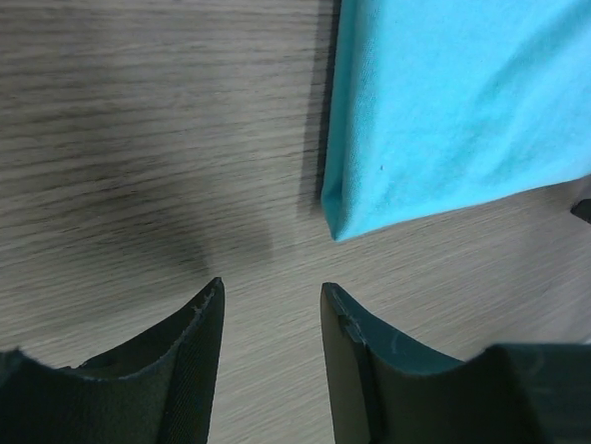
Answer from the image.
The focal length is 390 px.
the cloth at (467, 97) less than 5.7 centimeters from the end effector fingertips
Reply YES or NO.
NO
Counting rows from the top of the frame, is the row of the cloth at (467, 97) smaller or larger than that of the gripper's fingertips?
smaller
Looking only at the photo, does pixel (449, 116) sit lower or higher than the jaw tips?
higher
